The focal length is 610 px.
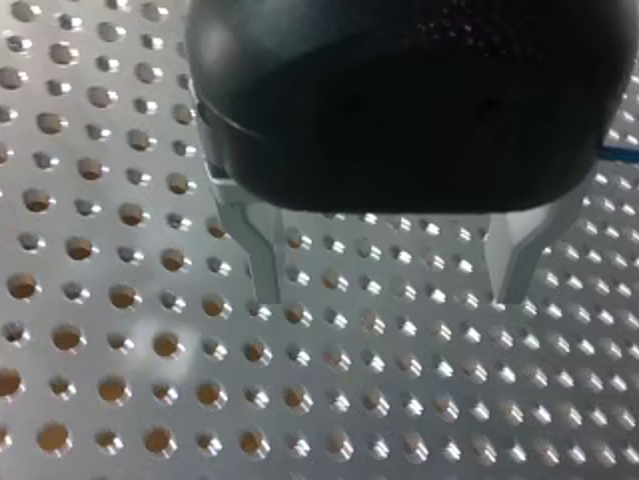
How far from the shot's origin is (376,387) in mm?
212

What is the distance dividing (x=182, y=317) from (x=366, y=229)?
7.9 cm

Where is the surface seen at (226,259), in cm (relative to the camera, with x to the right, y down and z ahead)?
(-3.2, 0.7, 21.1)

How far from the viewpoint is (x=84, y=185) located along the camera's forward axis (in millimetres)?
204

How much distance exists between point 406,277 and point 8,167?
14.2 cm

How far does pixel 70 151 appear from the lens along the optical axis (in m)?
0.207

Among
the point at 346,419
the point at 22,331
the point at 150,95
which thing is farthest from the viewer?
the point at 150,95

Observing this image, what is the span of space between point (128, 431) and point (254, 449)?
39mm

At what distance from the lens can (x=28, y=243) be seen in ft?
0.629

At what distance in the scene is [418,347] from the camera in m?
0.224

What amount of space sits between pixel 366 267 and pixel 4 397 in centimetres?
12.4

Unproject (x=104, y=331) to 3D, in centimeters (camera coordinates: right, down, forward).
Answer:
(-6.6, 2.8, 18.8)

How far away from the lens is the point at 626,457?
0.238 meters

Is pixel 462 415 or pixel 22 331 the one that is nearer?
pixel 22 331

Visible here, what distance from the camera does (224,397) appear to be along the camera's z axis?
19.3 cm

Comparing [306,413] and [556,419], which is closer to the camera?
[306,413]

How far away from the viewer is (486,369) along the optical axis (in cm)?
23.1

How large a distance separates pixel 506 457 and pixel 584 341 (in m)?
0.067

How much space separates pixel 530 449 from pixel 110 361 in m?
0.153

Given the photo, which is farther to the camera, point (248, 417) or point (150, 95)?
point (150, 95)

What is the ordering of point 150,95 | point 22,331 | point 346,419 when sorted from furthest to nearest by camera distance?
point 150,95, point 346,419, point 22,331

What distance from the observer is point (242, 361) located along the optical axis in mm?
199

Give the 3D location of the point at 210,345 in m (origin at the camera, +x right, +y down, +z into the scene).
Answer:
(-0.036, 0.034, 0.200)
